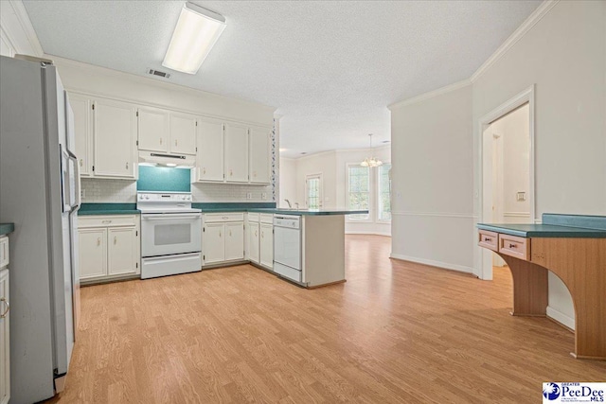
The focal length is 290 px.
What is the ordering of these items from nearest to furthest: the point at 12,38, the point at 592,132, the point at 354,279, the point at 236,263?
the point at 592,132
the point at 12,38
the point at 354,279
the point at 236,263

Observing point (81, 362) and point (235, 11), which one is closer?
point (81, 362)

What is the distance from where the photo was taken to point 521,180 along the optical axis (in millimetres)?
4527

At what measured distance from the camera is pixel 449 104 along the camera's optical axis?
15.1 feet

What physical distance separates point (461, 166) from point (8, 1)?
539cm

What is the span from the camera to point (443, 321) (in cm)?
256

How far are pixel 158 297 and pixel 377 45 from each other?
3.80 meters

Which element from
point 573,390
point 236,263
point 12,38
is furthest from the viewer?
point 236,263

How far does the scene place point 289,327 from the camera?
2432mm

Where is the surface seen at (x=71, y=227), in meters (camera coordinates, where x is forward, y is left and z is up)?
(1.90, 1.52, -0.17)

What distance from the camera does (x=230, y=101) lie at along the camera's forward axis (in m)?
5.05

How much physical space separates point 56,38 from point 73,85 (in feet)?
2.20

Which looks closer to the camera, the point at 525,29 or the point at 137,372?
the point at 137,372

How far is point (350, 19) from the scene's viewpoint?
2.88 metres

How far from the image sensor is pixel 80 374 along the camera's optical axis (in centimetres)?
179

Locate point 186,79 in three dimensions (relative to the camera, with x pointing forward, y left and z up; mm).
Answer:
(4262, 1717, 1808)

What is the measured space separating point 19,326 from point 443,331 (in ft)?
9.00

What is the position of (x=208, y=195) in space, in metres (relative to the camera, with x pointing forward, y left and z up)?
(5.02, 1.63, 0.11)

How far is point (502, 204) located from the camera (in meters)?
4.70

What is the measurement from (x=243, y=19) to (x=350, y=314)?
3.05 metres

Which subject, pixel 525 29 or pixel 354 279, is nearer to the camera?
pixel 525 29

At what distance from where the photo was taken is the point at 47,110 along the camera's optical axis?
1.53m

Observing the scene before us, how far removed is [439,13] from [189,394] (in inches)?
144
